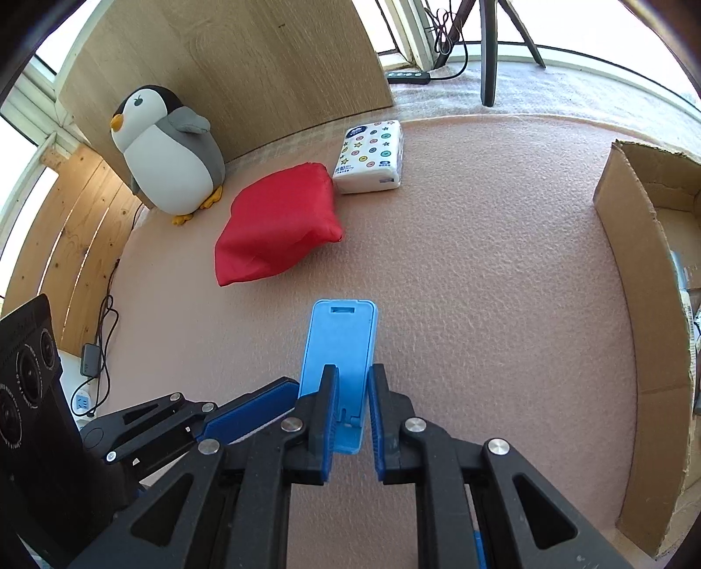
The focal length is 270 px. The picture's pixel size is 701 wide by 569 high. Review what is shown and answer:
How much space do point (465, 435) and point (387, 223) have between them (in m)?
0.16

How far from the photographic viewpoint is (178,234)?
341mm

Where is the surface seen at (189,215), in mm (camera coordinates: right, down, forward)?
(-238, -131, 330)

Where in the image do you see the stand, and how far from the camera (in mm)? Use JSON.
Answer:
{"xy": [340, 337], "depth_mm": 129}

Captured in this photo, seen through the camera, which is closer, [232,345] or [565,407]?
[565,407]

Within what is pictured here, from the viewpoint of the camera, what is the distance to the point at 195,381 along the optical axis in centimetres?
22.8

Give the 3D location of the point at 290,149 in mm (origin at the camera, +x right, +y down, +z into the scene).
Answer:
(-77, -194, 294)

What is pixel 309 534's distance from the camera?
143 mm

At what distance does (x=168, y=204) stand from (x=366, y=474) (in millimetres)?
378

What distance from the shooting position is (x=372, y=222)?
0.678 feet

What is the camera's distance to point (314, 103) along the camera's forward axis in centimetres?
26.2

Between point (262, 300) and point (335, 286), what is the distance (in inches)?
2.74

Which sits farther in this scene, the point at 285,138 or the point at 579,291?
the point at 285,138

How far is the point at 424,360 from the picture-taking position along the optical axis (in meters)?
0.16

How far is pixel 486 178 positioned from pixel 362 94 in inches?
7.26

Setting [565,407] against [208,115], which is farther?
[208,115]

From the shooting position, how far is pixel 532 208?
6.27 inches

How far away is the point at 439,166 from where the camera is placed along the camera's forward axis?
0.20 metres
